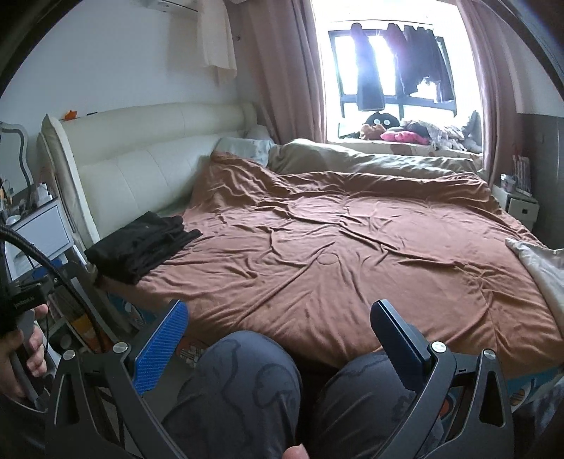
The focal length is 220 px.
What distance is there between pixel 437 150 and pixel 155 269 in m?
1.939

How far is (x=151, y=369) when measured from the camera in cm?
7.1

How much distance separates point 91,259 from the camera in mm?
546

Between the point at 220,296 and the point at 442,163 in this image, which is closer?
the point at 220,296

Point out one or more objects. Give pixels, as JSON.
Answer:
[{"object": "pale cloth", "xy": [539, 264]}, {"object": "rust-brown quilt", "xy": [335, 247]}, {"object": "bright window", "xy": [392, 64]}]

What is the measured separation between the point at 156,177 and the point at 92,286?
0.571 metres

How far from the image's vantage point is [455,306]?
0.327 m

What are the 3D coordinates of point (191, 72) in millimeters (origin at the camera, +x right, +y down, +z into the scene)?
(-602, -1202, 1142)

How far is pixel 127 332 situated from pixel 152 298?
566 mm

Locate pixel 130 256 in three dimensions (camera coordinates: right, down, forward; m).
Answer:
(-0.425, 0.046, 0.538)

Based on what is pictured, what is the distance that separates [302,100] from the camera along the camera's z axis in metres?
1.449

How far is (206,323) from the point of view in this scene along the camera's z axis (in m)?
0.414

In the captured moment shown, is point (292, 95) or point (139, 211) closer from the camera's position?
point (139, 211)

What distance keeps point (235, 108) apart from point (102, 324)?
1.690 meters

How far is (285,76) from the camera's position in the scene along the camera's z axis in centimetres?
138.3

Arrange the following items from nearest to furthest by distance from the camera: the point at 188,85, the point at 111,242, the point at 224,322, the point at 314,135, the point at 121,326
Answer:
the point at 224,322 < the point at 111,242 < the point at 121,326 < the point at 188,85 < the point at 314,135

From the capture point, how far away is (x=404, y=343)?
7.5 cm

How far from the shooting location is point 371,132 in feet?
5.462
